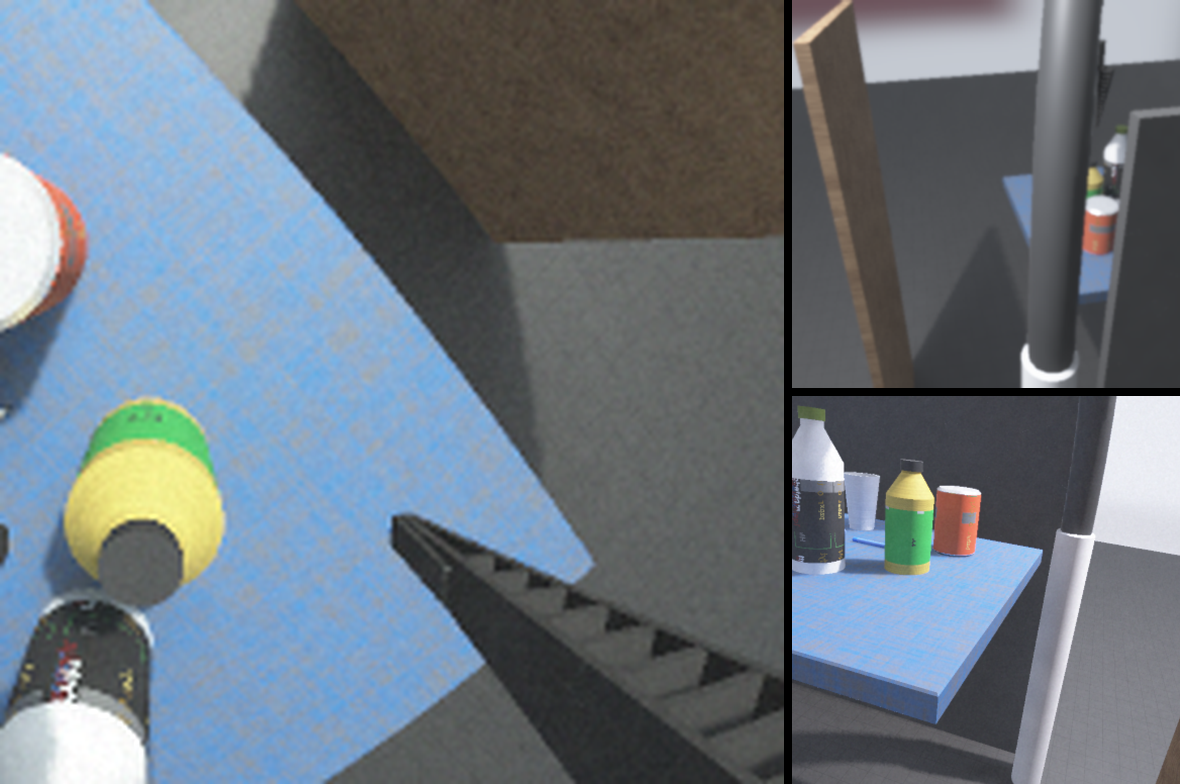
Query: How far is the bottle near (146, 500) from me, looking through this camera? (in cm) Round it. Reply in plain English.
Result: As far as I can tell, the bottle near (146, 500) is 26 centimeters from the camera.
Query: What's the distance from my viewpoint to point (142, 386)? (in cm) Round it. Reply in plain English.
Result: In this image, the depth of point (142, 386) is roughly 38 centimeters.
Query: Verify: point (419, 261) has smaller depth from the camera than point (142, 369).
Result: no
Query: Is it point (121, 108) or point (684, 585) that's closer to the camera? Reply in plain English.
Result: Looking at point (121, 108) and point (684, 585), what sits nearer the lens is point (121, 108).
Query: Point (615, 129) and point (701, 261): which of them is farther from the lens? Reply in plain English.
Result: Of point (615, 129) and point (701, 261), the one with the larger depth is point (701, 261).
